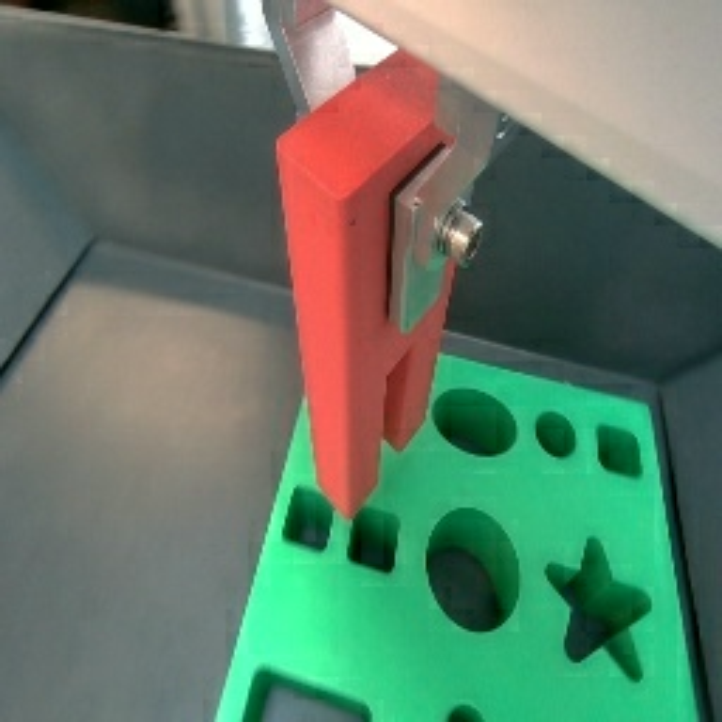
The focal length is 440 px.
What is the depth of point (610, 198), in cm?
30.6
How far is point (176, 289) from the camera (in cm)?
41.7
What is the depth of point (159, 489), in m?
0.33
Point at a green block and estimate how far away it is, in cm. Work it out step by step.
Location: (511, 562)
Opposite edges: (266, 540), (669, 540)
Span in the image = 669 − 266 = 403 px
True span ≈ 23.8 cm
Depth = focal length × true span ÷ span in the image = 440 × 23.8 ÷ 403 = 26.0 cm
